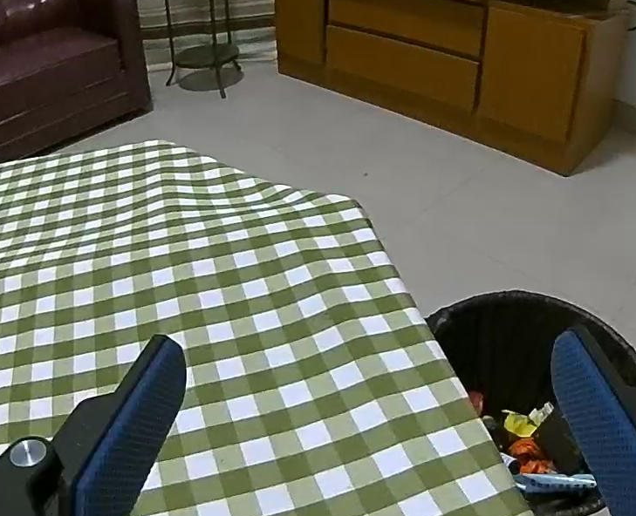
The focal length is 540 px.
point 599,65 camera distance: 1.3 metres.
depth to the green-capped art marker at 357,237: Not in view.
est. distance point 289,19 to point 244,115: 0.5 metres.
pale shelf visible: No.
